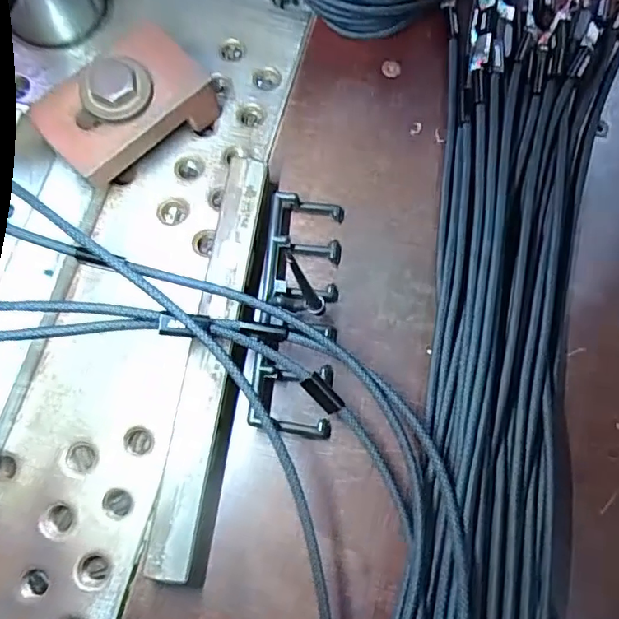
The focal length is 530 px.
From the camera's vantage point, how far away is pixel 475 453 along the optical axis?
22.1 centimetres

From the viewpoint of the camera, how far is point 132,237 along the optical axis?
25.5 centimetres

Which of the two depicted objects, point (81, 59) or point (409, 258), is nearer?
point (409, 258)

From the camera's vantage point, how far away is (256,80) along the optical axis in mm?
282

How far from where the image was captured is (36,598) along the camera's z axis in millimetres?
213

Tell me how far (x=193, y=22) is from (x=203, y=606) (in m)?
0.288

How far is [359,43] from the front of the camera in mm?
287

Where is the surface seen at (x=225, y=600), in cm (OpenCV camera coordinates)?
(-3.4, 11.7, 21.4)

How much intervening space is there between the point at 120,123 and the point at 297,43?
4.28 inches

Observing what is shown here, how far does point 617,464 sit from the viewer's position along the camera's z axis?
0.233 m

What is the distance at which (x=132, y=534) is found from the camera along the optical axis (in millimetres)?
220

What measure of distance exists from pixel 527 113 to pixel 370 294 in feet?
0.402

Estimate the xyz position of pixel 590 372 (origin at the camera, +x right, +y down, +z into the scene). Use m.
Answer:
(0.130, 0.029, 0.245)

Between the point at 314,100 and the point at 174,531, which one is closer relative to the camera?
the point at 174,531

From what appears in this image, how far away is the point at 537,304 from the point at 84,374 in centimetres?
20.5

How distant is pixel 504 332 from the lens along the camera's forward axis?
237 millimetres

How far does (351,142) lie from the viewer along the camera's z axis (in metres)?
0.270

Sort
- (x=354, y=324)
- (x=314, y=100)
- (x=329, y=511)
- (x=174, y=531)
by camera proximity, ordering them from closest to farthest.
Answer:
(x=174, y=531) < (x=329, y=511) < (x=354, y=324) < (x=314, y=100)

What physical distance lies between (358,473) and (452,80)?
0.203 m

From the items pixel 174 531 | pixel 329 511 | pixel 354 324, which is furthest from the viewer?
pixel 354 324

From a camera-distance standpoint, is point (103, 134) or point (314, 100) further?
point (314, 100)

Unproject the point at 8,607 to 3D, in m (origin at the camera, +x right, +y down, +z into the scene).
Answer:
(-0.119, 0.118, 0.211)
